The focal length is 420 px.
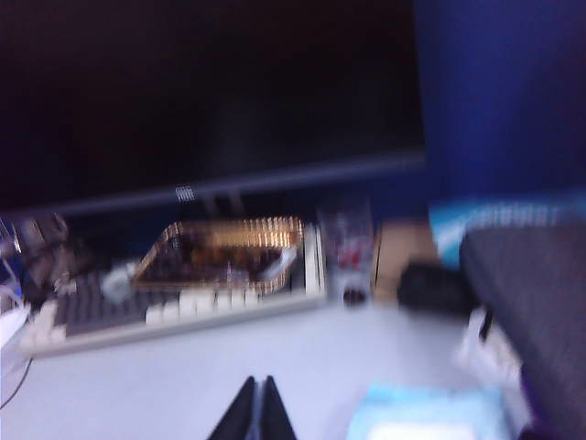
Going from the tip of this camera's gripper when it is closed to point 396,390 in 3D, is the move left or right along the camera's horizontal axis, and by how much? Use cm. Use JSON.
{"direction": "right", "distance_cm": 9.9}

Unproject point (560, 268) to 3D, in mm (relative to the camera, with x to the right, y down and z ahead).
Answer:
(226, 43, 361)

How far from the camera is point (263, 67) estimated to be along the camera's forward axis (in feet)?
1.516

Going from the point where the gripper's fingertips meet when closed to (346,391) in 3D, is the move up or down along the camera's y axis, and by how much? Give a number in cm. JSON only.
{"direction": "down", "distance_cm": 13.8}

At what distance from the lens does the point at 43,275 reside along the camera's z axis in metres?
0.699

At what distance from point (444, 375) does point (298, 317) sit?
19.6cm

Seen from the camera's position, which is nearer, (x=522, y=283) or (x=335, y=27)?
(x=522, y=283)

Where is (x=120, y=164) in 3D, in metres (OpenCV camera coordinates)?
(-0.234, -0.071, 0.549)

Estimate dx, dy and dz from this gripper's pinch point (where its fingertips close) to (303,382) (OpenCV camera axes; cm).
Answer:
(1.5, 13.7, 34.9)

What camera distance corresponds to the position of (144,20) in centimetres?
45.9

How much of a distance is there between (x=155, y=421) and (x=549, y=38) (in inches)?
24.76

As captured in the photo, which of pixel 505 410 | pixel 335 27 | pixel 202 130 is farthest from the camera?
pixel 202 130

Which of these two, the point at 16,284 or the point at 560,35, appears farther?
the point at 16,284

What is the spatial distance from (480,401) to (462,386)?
74 mm

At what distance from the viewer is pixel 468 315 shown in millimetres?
453

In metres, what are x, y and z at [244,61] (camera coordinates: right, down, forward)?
(-0.059, -0.174, 0.462)

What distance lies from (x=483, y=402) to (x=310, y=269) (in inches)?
10.85

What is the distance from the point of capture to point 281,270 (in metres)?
0.535

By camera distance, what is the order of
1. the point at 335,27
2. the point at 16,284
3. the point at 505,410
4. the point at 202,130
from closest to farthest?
1. the point at 505,410
2. the point at 335,27
3. the point at 202,130
4. the point at 16,284

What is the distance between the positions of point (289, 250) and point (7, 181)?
1.347ft

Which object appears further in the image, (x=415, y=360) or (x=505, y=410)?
(x=415, y=360)

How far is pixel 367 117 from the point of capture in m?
0.471

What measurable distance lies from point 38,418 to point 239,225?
1.129 feet

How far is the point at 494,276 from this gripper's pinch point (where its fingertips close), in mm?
331

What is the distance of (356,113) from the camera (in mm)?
470

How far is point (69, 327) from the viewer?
1.904ft

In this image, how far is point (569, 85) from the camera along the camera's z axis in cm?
52.4
